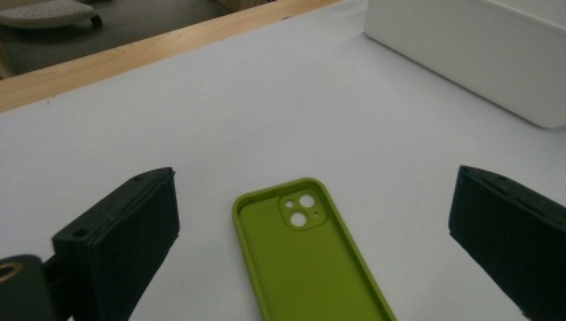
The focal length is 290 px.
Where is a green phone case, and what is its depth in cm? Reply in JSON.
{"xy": [313, 284], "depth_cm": 19.5}
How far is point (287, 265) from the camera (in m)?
0.202
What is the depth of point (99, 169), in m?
0.246
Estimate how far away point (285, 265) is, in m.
0.202
